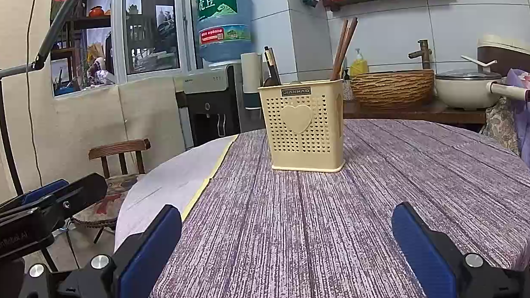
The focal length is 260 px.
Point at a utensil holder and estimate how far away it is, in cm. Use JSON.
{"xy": [302, 113], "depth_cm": 43.6}
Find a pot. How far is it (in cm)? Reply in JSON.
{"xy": [469, 90], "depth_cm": 72.5}
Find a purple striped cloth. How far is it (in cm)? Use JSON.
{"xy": [286, 266], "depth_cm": 22.3}
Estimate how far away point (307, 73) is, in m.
1.25
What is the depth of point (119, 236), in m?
0.28
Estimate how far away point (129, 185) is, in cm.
74.9
